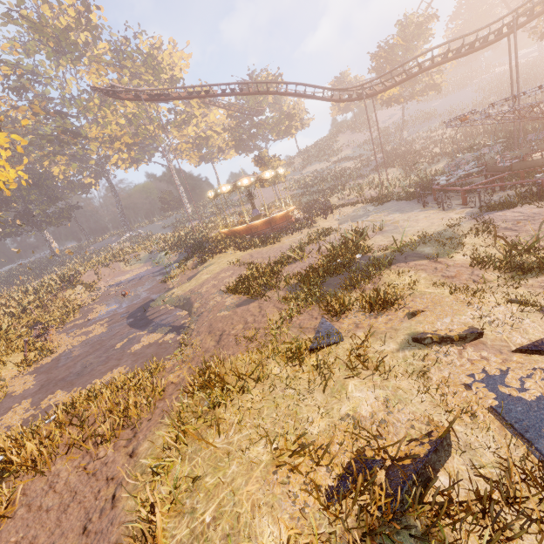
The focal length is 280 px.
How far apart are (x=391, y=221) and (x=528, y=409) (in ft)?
43.6

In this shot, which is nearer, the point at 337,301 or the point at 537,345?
the point at 537,345

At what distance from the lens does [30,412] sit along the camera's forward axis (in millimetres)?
8592

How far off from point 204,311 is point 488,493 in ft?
31.5

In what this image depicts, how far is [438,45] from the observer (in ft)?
67.8

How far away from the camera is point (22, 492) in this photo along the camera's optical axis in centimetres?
486

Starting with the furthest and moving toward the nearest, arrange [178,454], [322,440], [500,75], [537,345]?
[500,75] > [537,345] > [178,454] > [322,440]

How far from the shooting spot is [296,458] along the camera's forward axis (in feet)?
12.3

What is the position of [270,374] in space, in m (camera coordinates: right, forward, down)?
(-0.03, 5.34, 1.95)

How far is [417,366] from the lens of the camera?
16.7 feet

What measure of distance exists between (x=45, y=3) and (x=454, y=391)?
216ft

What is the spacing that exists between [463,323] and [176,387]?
263 inches

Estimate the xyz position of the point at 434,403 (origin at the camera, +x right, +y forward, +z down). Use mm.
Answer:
(2488, 4284, 2005)

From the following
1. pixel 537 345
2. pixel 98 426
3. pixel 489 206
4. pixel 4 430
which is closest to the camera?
pixel 537 345

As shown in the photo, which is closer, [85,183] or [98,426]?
[98,426]

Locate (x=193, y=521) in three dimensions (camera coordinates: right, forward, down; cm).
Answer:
(-88, 315, 280)

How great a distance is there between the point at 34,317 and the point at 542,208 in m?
28.4

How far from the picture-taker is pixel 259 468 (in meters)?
3.55

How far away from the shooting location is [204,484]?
136 inches

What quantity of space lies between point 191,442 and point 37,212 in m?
55.1

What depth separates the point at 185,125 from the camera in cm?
5389

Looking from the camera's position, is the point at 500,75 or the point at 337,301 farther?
the point at 500,75

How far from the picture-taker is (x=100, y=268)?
1279 inches
